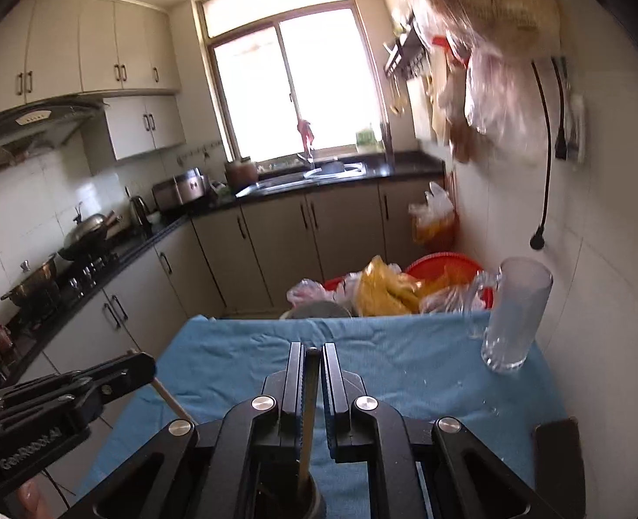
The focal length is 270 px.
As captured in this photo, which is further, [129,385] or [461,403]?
[461,403]

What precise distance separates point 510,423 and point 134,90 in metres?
2.086

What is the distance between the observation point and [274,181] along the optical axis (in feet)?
5.367

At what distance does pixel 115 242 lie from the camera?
131.1cm

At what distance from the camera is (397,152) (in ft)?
5.243

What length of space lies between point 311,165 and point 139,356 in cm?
166.0

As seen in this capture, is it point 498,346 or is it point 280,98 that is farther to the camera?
point 280,98

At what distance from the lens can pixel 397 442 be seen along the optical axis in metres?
0.058

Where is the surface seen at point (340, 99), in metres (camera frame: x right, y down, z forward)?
(0.159, -1.112, 1.615)

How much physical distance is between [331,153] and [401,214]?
31.12 inches

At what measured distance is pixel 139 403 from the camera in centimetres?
34.5

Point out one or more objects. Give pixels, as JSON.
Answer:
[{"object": "dark phone", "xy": [559, 459]}, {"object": "wooden chopstick", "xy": [307, 424]}, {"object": "glass mug", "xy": [513, 315]}]

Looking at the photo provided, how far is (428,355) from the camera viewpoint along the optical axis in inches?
14.50

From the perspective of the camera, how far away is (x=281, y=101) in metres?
1.684

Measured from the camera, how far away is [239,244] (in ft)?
4.986

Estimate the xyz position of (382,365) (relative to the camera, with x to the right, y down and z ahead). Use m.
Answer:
(0.097, 0.157, 0.372)

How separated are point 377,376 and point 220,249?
4.613 ft

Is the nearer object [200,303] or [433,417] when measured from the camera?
[433,417]
